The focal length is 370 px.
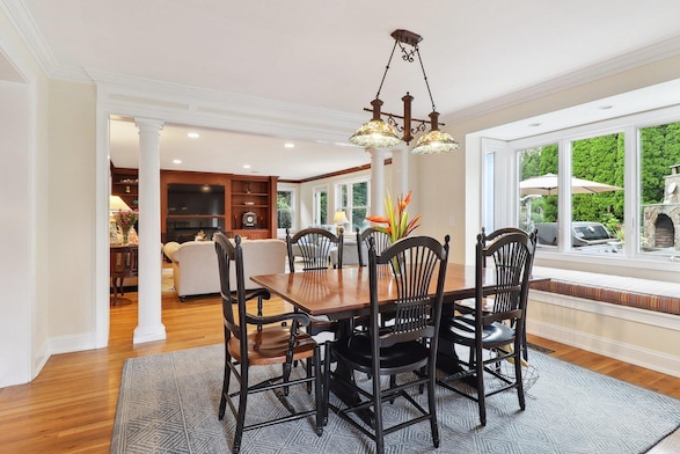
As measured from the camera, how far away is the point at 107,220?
125 inches

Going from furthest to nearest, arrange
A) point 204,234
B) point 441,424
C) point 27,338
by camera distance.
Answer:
point 204,234, point 27,338, point 441,424

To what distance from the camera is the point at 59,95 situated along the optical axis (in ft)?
9.75

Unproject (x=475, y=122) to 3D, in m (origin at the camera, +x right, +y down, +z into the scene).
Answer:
(1.52, -1.18, 4.22)

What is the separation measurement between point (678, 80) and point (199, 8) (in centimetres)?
331

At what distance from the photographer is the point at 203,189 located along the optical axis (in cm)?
961

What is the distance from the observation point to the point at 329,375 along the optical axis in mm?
2039

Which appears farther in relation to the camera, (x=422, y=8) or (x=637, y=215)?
(x=637, y=215)

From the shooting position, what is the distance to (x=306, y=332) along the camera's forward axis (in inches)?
87.0

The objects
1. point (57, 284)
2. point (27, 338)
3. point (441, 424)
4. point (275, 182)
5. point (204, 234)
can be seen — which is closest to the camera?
point (441, 424)

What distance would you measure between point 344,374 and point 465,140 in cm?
316

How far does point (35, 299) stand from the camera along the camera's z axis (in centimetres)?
262

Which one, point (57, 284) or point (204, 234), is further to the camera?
point (204, 234)

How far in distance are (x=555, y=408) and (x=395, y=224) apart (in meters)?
1.45

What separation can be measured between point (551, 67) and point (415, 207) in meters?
2.26

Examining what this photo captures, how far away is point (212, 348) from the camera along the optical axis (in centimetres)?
321

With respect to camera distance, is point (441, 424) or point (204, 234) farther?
point (204, 234)

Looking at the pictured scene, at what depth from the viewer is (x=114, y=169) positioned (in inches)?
337

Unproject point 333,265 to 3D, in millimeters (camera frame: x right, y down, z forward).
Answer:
(-137, 718, 6853)

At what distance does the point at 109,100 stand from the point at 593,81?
4.10 m

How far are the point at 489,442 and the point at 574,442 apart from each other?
43 cm

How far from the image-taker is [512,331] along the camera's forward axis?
7.70 ft

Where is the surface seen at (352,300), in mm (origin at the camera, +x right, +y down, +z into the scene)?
(60, 361, 1820)
